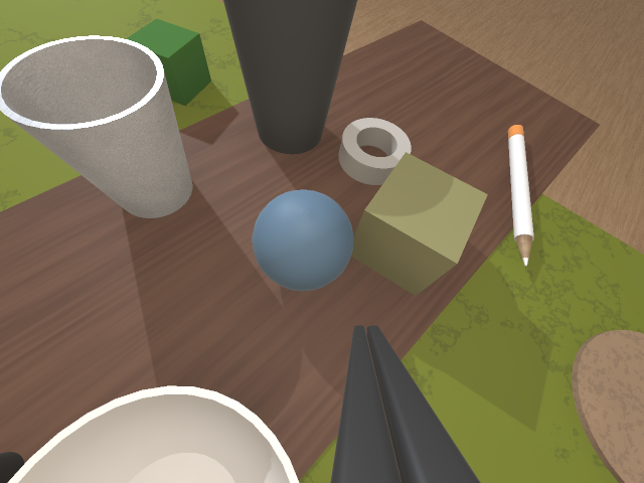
The ball lies to the gripper's left.
Distance from the fingertips to the roll of tape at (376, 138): 18.4 cm.
The gap from the gripper tips to the cup at (290, 64) is around 14.9 cm.
To bring the fingertips to the cube at (177, 57), the gripper must move 12.6 cm left, 12.8 cm up and 16.7 cm forward.
For the fingers to line up with the cup at (99, 90), the hand should shift 14.0 cm left.
Viewed through the wrist-mounted camera, the ball is displaced vertically from the gripper's boresight by 2.1 cm up.
